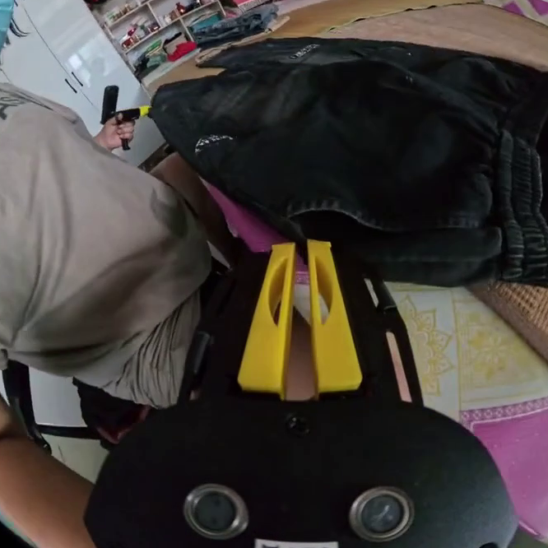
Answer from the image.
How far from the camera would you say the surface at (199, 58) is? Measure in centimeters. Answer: around 108.6 cm
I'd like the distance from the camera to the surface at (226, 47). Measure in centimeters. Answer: around 99.4 cm
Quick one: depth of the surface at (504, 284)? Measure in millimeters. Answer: around 201 mm
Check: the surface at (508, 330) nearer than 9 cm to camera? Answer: no
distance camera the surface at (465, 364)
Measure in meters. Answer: around 0.224 m
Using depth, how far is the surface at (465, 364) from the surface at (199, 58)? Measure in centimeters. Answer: around 191.0 cm
